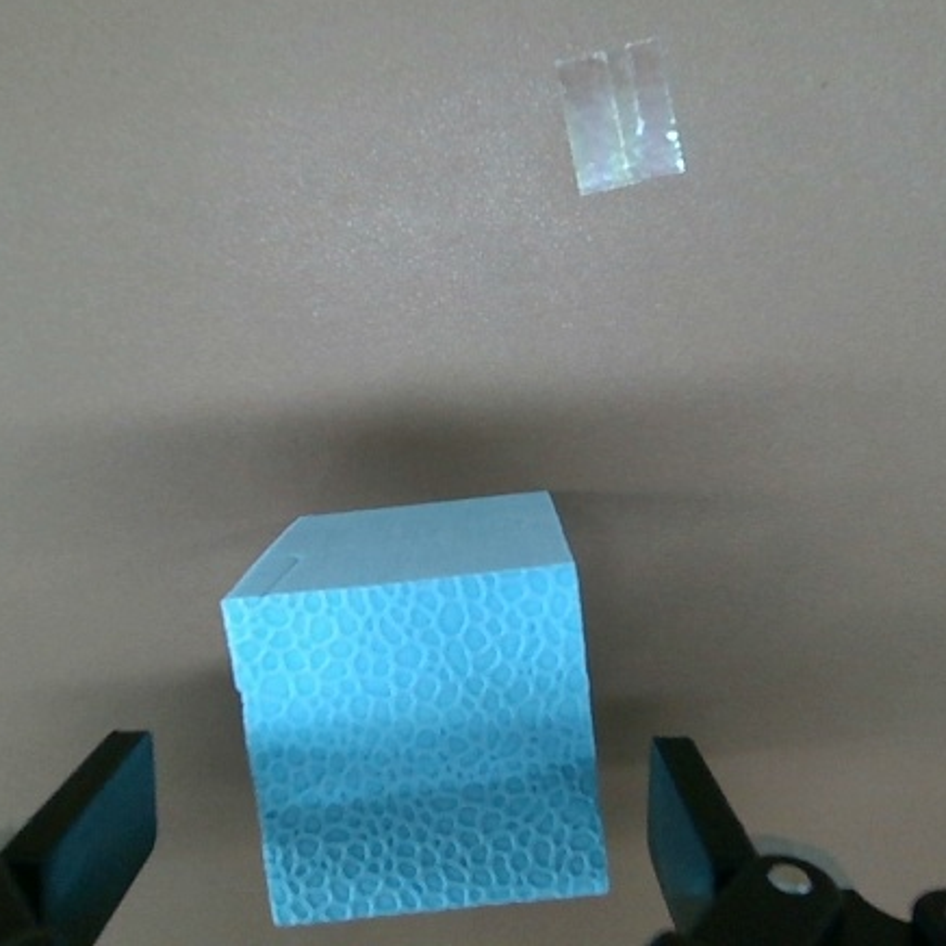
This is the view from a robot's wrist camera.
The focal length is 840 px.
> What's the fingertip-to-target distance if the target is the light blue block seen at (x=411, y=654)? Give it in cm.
3.3cm
